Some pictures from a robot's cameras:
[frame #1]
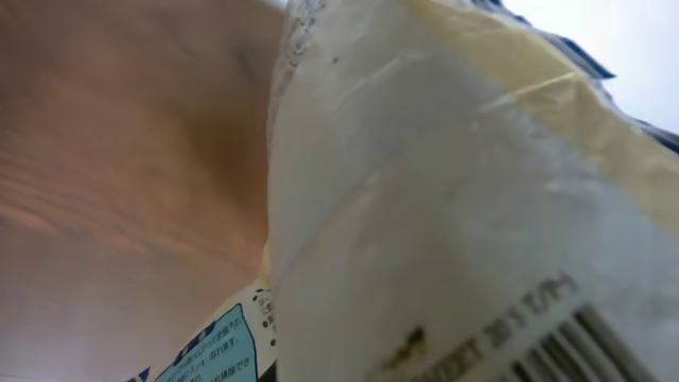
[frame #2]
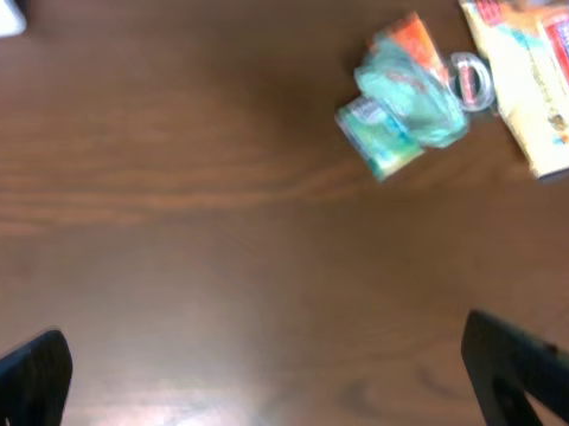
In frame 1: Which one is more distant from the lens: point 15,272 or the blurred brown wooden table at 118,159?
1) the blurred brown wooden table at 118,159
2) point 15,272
1
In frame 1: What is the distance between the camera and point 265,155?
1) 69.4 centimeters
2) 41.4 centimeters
2
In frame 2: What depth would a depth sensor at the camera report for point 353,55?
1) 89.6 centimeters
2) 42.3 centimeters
2
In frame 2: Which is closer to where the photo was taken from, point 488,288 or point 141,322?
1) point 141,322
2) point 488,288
1
